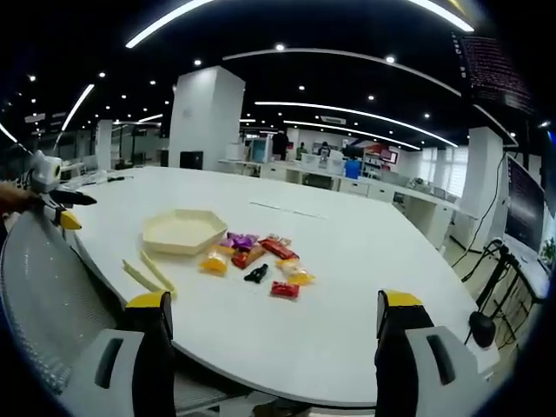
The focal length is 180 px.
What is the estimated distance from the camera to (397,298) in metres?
0.079

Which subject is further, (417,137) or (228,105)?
(417,137)

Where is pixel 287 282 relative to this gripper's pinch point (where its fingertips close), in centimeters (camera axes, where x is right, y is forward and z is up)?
(1.1, 16.9, -6.3)

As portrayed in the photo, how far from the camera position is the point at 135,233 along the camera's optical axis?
14.59 inches

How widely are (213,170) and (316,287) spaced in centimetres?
317.0

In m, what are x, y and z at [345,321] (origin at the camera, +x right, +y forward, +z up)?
(0.102, 0.218, -0.158)

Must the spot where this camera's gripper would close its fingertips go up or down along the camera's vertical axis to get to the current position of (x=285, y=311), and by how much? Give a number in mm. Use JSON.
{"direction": "down", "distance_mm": 86}

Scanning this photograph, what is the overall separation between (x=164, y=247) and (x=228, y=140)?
3.448 metres

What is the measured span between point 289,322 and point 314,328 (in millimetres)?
36

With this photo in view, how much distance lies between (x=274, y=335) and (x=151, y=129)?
680.5cm

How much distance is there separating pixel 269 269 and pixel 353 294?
0.160 meters

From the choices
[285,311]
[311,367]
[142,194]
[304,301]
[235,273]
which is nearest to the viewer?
[311,367]

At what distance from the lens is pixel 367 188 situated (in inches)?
87.62

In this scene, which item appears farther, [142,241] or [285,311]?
[142,241]

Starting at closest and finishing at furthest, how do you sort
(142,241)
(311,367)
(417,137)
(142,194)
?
(311,367) < (142,241) < (142,194) < (417,137)

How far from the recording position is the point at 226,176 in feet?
4.144

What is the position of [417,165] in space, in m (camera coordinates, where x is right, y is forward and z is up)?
(4.435, 4.298, 1.488)

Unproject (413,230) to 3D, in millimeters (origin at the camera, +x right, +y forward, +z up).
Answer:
(583, 612, -73)

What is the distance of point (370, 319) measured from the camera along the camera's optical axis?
21.9 centimetres

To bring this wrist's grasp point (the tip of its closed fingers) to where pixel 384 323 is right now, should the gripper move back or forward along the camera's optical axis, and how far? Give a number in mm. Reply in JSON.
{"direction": "back", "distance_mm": 60}

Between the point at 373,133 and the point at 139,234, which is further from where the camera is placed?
the point at 373,133

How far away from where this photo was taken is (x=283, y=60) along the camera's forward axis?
2554 mm

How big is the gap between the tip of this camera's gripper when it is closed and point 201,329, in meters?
0.150

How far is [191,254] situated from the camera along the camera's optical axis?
0.321m

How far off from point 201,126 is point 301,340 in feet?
10.771

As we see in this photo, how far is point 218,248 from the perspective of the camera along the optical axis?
0.344 metres

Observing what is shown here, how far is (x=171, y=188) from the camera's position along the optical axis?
81.6cm
